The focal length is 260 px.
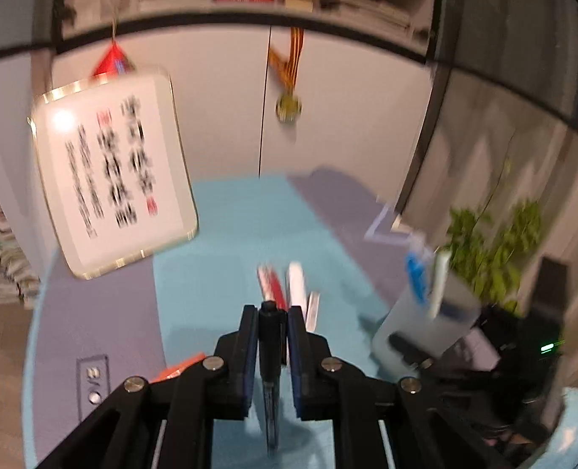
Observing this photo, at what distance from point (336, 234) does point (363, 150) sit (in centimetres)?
46.8

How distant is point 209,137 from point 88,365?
0.55 metres

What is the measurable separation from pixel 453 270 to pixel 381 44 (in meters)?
0.64

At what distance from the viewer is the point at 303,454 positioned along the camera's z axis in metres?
0.15

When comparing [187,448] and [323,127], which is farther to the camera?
[323,127]

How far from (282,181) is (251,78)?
27.1 centimetres

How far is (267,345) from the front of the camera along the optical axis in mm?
113

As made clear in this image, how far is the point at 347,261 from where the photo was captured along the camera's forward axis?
1.128 ft

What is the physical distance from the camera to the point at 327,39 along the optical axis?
0.50 metres

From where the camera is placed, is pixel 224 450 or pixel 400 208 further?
pixel 400 208

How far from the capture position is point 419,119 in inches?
28.50

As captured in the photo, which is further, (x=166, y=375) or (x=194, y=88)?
(x=194, y=88)

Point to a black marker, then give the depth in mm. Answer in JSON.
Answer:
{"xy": [270, 353], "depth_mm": 113}

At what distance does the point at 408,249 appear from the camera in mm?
383

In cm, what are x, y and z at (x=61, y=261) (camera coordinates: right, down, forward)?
(-32.4, 3.3, 26.1)

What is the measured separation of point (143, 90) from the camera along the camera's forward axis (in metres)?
0.26

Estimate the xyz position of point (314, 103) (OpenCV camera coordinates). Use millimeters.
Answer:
(69, -339, 606)

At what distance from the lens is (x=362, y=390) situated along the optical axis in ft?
0.21
